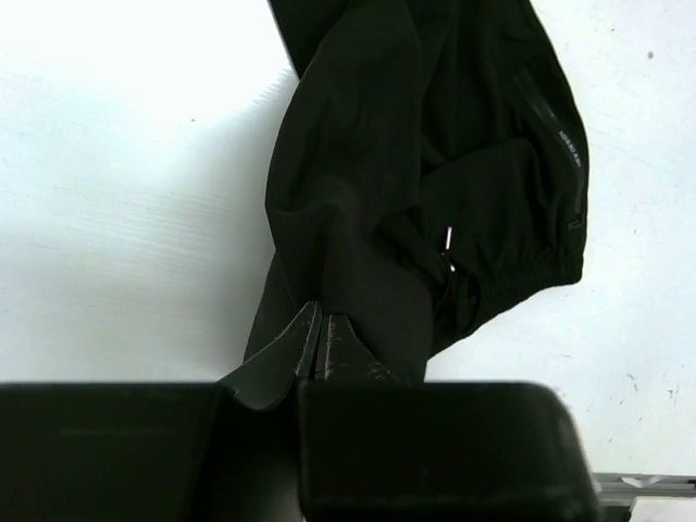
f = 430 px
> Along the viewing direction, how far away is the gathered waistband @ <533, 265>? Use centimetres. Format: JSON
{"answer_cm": 43}
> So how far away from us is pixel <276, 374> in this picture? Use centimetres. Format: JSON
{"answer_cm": 8}
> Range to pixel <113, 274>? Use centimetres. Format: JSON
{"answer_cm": 33}
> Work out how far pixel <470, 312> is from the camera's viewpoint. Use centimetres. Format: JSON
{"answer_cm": 42}
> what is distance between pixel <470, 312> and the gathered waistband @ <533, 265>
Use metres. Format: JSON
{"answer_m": 0.08}
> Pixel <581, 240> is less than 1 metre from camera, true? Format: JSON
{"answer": true}
